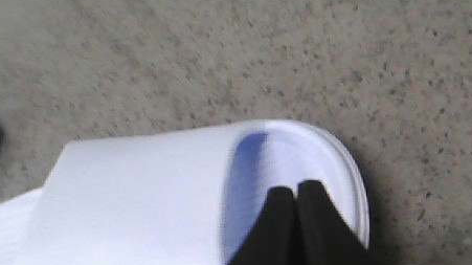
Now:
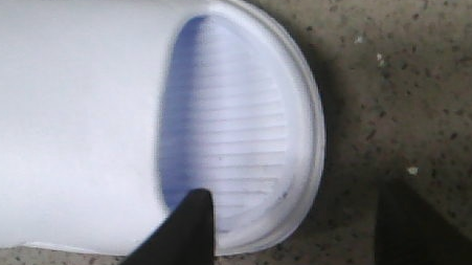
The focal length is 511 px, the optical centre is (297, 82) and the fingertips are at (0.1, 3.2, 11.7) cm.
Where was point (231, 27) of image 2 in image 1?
[286, 138]
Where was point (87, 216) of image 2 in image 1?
out of view
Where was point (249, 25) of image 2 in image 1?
[297, 129]
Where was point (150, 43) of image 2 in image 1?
[216, 151]
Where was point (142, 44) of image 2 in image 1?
[210, 153]
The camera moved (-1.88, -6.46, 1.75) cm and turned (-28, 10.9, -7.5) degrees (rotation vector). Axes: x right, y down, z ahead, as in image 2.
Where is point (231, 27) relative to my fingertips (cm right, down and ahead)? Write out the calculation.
In image 1: (286, 138)
Lens distortion: small
Corrected for the turn = (286, 138) rotated by (28, -10.9, 7.5) degrees = (191, -133)
Shift in y = -133 − 27 = -160 px
Pixels from centre = -133 − 82 = -215 px
Depth = (focal length × move down − pixels from centre × move ahead) ÷ shift = (511 × (-6.46) − (-215) × 1.75) ÷ (-160) = (-3301.06 − (-376.25)) ÷ (-160) = -2924.81 ÷ (-160) = 18.3 cm
Right of the camera = (x − centre x) × depth ÷ focal length = (231 − 297) × 18.3 ÷ 511 = -2.4 cm
Down from the camera = (y − centre y) × depth ÷ focal length = (27 − 82) × 18.3 ÷ 511 = -2.0 cm
From the fingertips = (right, down, depth) − fingertips = (-2.4, -2.0, 18.3) − (0.1, 3.2, 11.7) = (-2.5, -5.2, 6.6) cm
Between the fingers? no
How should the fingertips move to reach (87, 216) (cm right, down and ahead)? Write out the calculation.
In image 1: out of view, so can't triangulate
Estimated depth ≈ 15.4 cm
Right of the camera = (x − centre x) × depth ÷ focal length = (87 − 297) × 15.4 ÷ 511 = -6.3 cm
Down from the camera = (y − centre y) × depth ÷ focal length = (216 − 82) × 15.4 ÷ 511 = 4.0 cm
From the fingertips = (right, down, depth) − fingertips = (-6.3, 4.0, 15.4) − (0.1, 3.2, 11.7) = (-6.4, 0.8, 3.7) cm
Between the fingers? no
